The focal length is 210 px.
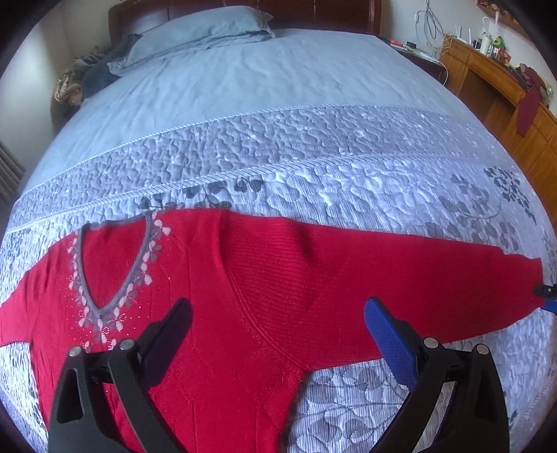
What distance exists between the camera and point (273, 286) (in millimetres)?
198

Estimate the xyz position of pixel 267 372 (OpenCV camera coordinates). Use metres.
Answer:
(-0.009, 0.119, 0.160)

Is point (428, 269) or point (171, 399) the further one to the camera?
point (428, 269)

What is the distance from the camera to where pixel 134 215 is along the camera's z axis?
266 millimetres

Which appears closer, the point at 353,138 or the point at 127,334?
the point at 127,334

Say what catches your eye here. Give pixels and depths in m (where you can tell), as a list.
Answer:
- red knit sweater (243, 278): 0.205 m
- grey-white quilted bedspread (348, 157): 0.272 m
- blue pillow (198, 28)
- wooden dresser (504, 90)

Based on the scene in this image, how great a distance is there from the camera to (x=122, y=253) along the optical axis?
0.761 feet

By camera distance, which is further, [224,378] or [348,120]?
[348,120]

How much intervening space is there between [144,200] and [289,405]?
0.322 meters

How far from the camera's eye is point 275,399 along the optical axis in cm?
14.7

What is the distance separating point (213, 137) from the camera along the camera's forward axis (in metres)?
0.327

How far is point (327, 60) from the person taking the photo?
19.03 inches

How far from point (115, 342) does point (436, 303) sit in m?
0.354

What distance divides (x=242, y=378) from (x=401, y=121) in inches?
17.88

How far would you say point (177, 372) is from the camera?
6.31 inches

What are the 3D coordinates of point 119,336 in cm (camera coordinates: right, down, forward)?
(-18.4, 11.5, 17.6)

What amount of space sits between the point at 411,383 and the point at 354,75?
0.633 m

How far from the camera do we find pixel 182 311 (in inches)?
3.95
